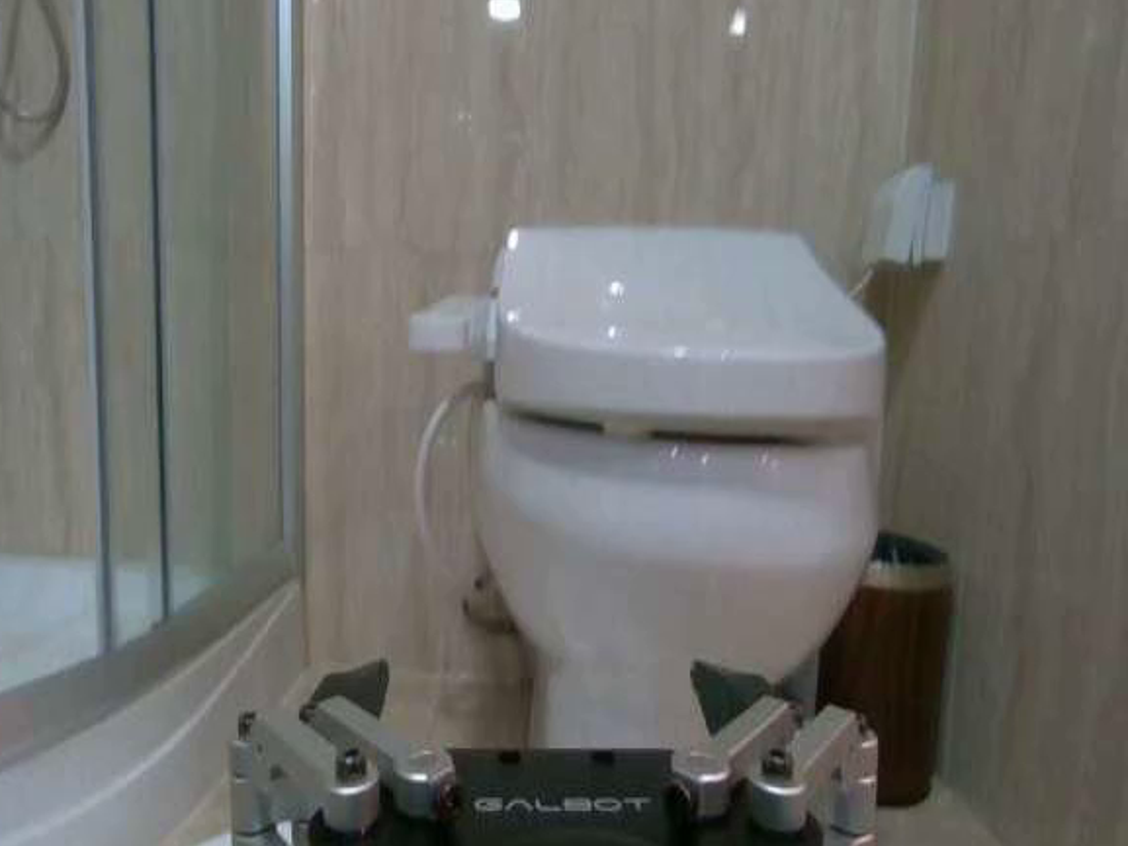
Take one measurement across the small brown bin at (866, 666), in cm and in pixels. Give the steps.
Real size ≈ 17.0 cm
Edges: (822, 662), (942, 674)
Size in the image = √((942 - 822)² + (674 - 662)²) = 121 px
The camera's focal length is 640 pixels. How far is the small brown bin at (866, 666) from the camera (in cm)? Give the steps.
Depth = focal length · real size / size in the image = 640 · 17.0 / 121 = 89.9 cm
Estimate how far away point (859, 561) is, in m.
0.54
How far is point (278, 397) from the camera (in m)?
1.20
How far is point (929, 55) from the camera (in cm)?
108.9
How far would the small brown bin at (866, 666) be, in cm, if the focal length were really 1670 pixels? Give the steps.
Depth = focal length · real size / size in the image = 1670 · 17.0 / 121 = 234.6 cm
